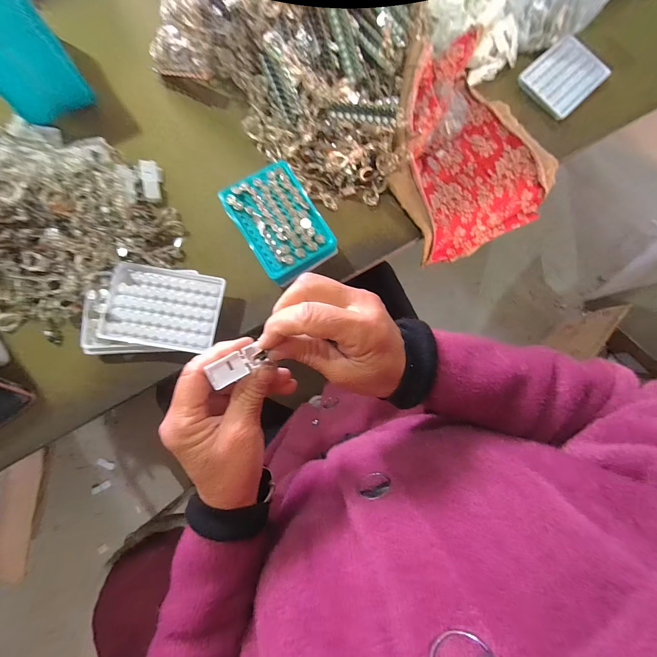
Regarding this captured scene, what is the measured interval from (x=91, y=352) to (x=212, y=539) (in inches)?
10.53

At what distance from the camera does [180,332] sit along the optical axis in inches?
14.28

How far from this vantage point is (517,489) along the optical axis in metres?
0.195

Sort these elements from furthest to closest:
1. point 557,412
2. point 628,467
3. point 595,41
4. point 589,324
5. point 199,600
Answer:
point 589,324 → point 595,41 → point 557,412 → point 199,600 → point 628,467

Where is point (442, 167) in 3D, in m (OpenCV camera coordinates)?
(0.167, -0.237, 0.447)

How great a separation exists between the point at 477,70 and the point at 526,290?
3.029 ft

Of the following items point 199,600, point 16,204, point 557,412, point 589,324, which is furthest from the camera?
point 589,324

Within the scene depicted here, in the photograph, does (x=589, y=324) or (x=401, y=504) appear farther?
(x=589, y=324)

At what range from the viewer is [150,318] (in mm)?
362

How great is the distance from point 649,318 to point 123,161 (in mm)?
1629

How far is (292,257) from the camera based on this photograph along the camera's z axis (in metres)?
0.368

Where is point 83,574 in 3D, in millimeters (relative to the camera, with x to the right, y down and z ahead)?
(-757, 758, 935)

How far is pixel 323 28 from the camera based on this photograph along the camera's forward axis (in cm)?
39.3

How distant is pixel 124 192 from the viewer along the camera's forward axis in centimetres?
38.3

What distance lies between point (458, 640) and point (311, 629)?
3.52 inches

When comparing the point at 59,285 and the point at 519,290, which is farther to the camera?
the point at 519,290

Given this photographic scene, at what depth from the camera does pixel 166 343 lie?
357mm

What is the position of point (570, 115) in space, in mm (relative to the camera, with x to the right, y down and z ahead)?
(382, -335, 478)

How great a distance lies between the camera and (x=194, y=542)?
0.762 ft

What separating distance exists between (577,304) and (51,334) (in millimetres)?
1633

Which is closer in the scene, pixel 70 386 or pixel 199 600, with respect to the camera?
pixel 199 600

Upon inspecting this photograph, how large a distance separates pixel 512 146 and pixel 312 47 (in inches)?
12.48

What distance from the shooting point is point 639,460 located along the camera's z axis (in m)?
0.193
